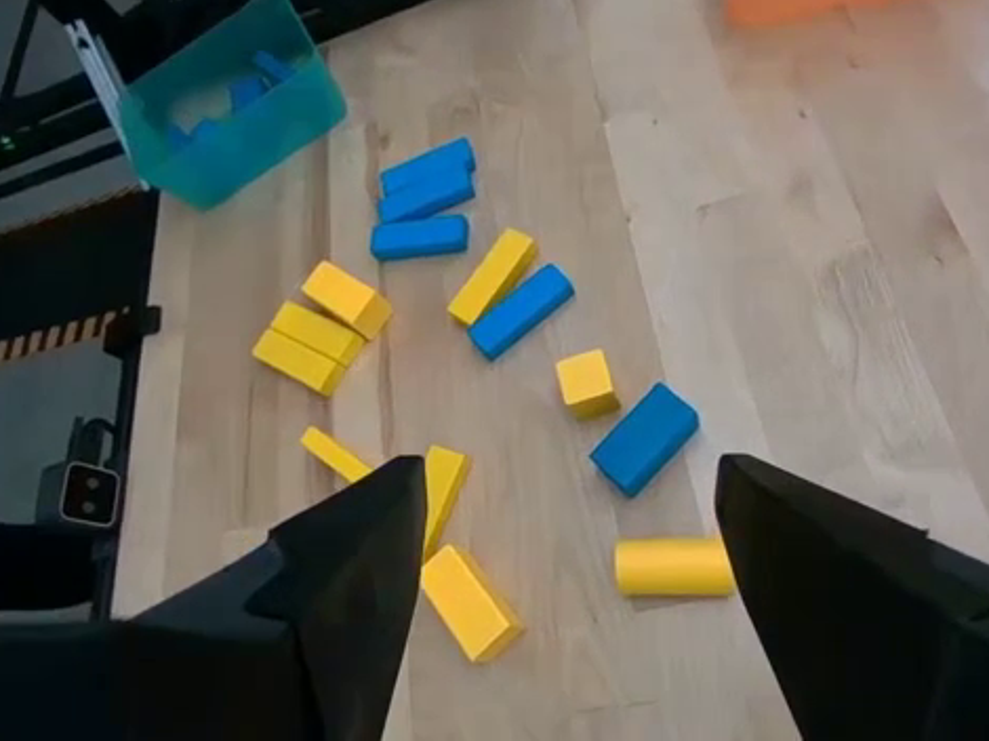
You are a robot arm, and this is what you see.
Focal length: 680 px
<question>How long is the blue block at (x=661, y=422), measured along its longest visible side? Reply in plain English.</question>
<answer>I'd put the blue block at (x=661, y=422) at 6.1 cm.</answer>
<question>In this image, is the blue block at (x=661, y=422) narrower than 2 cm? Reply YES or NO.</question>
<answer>NO</answer>
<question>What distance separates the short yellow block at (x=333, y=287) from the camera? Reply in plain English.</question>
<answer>It's roughly 49.9 cm from the lens.</answer>
